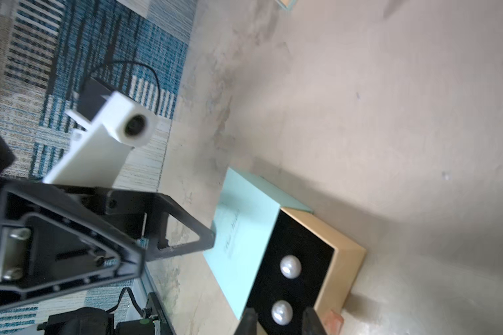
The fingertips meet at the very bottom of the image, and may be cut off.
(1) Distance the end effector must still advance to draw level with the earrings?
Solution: 4.8 cm
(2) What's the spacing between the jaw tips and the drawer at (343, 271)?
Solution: 5.2 cm
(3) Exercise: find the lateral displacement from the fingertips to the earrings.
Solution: 0.7 cm right
